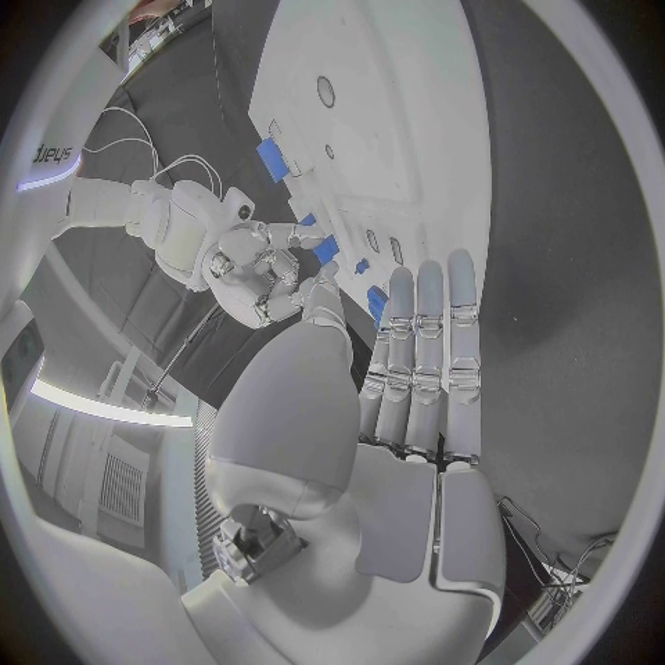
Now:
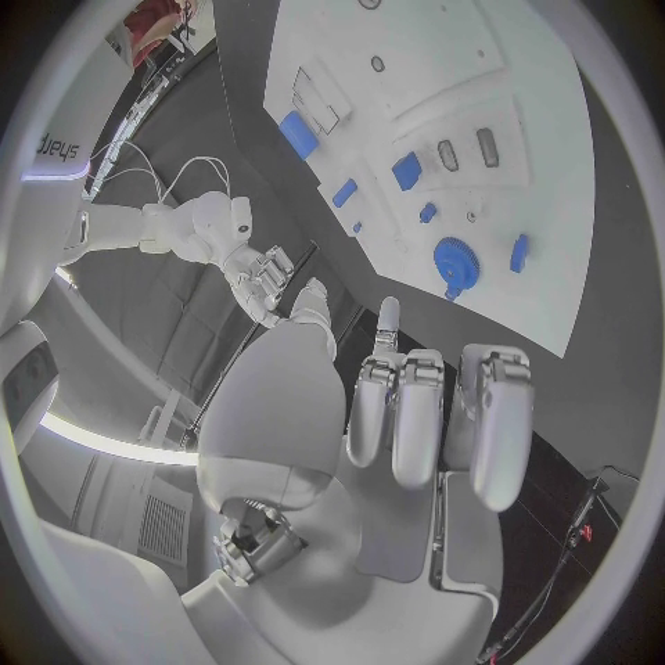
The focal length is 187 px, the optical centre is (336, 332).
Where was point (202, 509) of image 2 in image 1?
[159, 471]
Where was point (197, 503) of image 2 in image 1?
[153, 464]
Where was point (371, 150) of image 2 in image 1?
[327, 202]
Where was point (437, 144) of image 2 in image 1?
[366, 230]
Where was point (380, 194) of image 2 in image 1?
[331, 234]
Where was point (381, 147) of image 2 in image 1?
[333, 205]
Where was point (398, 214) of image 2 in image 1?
[344, 253]
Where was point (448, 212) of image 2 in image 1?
[376, 271]
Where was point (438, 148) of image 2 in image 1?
[366, 233]
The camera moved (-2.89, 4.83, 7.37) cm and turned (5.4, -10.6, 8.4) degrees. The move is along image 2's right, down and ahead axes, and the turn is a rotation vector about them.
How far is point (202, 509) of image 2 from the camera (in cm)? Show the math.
Same point in image 1: (159, 471)
Lens distortion: too large to triangulate
Estimated depth ≈ 148.9 cm
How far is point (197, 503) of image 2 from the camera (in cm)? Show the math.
Same point in image 1: (153, 464)
Lens distortion: too large to triangulate
Estimated depth ≈ 150.0 cm
